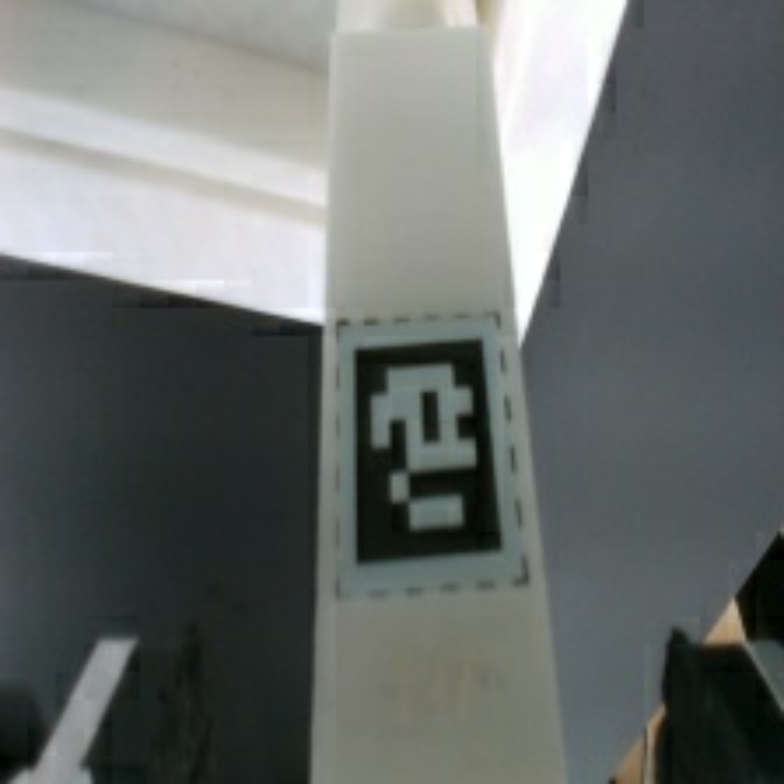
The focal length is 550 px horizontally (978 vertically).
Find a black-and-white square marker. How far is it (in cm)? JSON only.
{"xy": [428, 488], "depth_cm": 7.9}
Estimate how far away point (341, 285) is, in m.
0.090
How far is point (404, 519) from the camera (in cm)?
7.8
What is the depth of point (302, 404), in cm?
21.7
